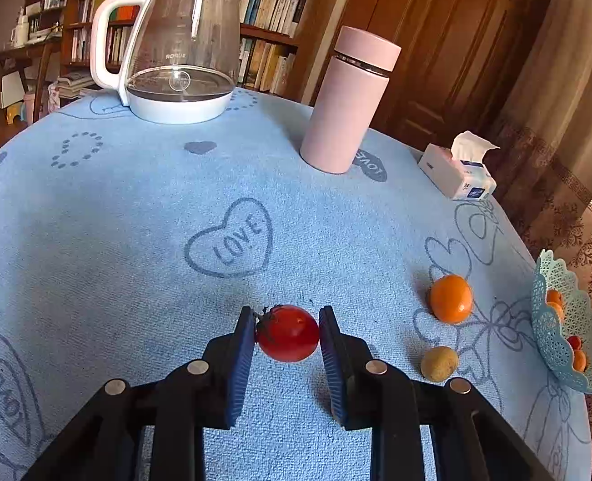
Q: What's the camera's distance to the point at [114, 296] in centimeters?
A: 13.7cm
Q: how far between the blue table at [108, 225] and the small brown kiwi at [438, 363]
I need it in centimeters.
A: 24.5cm
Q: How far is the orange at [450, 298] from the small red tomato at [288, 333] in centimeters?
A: 14.6cm
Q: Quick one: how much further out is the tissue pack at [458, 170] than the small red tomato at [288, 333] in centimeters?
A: 24.0cm
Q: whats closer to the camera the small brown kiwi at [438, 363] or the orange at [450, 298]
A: The small brown kiwi
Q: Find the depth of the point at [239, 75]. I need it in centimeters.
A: 104.7cm
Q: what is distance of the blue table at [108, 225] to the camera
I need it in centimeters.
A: 16.6cm
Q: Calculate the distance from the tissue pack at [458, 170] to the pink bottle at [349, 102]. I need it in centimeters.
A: 21.7cm
